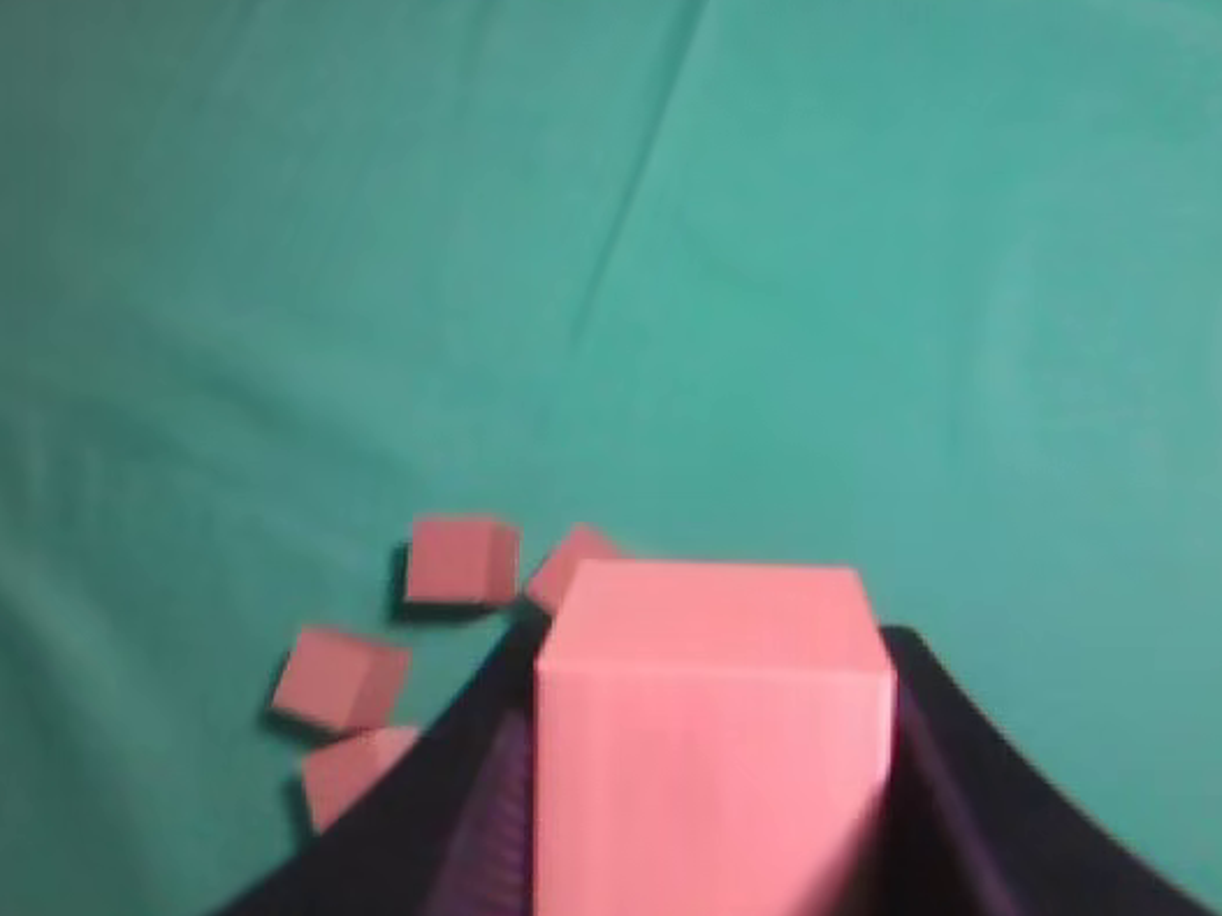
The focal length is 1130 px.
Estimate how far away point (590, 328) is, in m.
0.461
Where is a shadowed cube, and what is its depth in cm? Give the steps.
Pixel: (464, 555)
Endpoints: (409, 561), (518, 561)
Size in pixels = 518 - 409 = 109 px
True size: about 4.0 cm
Distance from the camera = focal length * true size / size in pixels = 1130 * 4.0 / 109 = 41.5 cm
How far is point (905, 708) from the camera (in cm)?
9.9
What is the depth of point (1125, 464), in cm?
39.9
